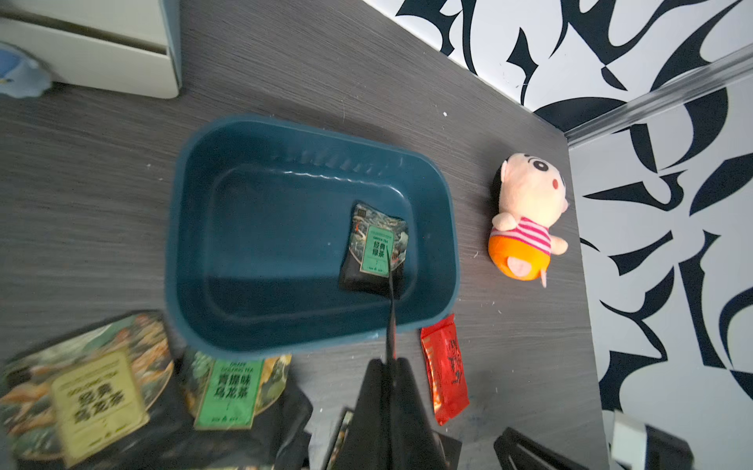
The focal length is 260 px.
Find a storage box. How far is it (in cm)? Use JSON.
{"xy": [265, 227], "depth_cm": 24.7}
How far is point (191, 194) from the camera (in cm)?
19.4
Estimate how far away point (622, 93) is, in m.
0.55
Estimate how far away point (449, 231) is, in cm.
29.0
